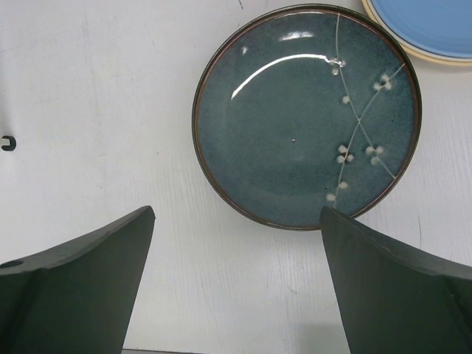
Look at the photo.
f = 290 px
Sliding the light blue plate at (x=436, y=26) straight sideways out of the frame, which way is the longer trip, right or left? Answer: left
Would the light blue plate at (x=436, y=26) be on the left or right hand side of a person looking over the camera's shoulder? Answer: right
